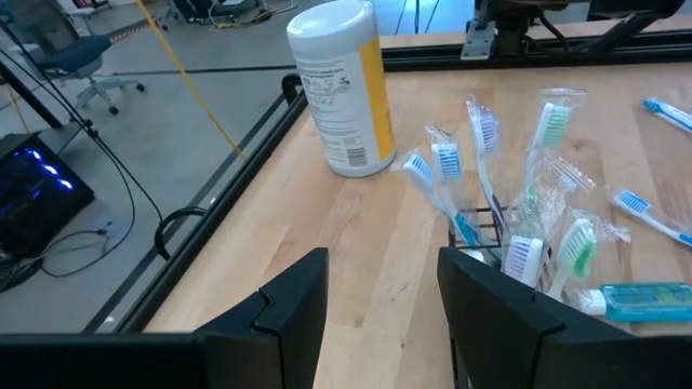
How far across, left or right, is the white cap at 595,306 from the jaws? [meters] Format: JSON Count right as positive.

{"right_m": 0.20}

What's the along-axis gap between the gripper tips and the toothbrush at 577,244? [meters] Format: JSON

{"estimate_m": 0.06}

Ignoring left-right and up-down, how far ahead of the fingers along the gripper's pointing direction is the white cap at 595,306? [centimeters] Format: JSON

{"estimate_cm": 16}

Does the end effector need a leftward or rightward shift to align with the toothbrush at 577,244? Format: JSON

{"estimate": "right"}

